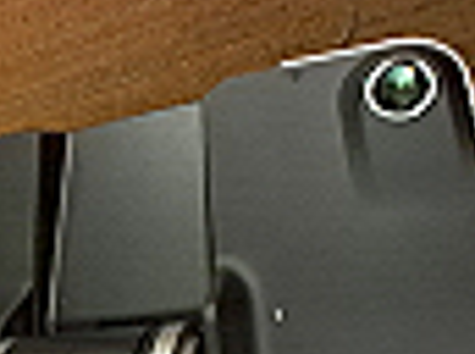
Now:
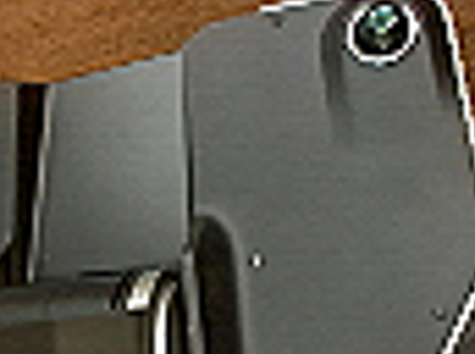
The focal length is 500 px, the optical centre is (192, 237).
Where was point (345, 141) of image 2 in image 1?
[366, 195]
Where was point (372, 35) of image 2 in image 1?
[393, 91]
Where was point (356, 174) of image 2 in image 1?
[378, 228]
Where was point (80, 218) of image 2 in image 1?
[100, 267]
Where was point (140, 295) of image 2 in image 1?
[163, 351]
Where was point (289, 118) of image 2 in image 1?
[310, 172]
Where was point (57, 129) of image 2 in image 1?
[78, 178]
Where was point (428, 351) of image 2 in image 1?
out of view
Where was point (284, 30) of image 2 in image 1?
[302, 85]
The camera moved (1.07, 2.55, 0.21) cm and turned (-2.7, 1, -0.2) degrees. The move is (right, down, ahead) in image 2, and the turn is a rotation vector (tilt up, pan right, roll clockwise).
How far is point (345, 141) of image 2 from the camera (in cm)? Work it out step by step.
Same point in image 1: (366, 195)
Lens distortion: small
Without the rotation = (366, 195) rotated by (2.7, -1, 0.2) degrees = (357, 172)
Disparity in y = 172 - 141 = 31 px
Pixels from centre = 172 - 237 = -65 px
Depth = (focal length × move down - pixels from centre × move ahead) / disparity = (500 × 2.55 - (-65) × 0.21) / 31 = (1275 - (-13.65)) / 31 = 1288.65 / 31 = 41.6 cm
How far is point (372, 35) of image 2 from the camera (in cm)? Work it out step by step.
Same point in image 1: (393, 91)
Lens distortion: small
Without the rotation = (393, 91) rotated by (2.7, -1, 0.2) degrees = (386, 67)
Disparity in y = 67 - 35 = 32 px
Pixels from centre = 67 - 237 = -170 px
Depth = (focal length × move down - pixels from centre × move ahead) / disparity = (500 × 2.55 - (-170) × 0.21) / 32 = (1275 - (-35.7)) / 32 = 1310.7 / 32 = 41.0 cm
